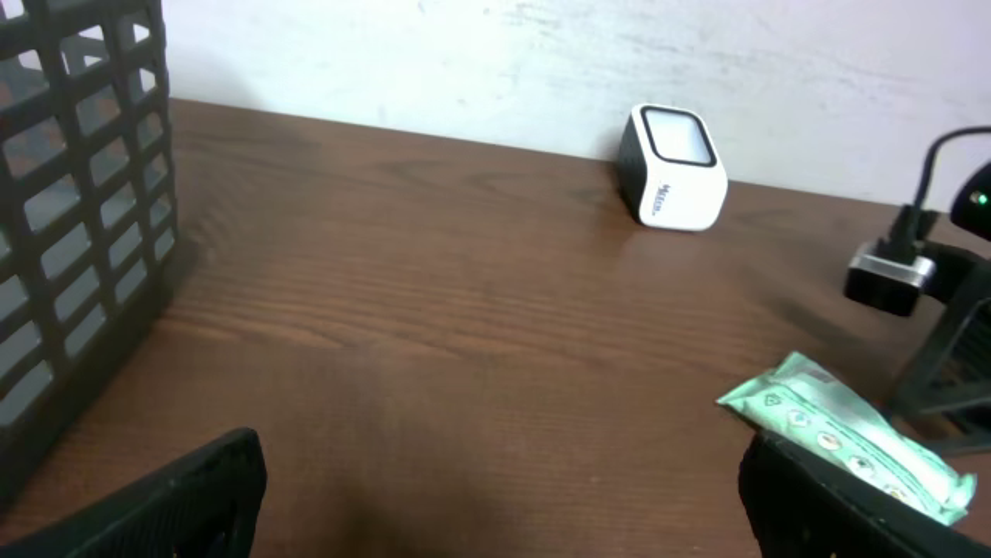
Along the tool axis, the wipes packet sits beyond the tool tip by 17.7 centimetres.
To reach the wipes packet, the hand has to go right.
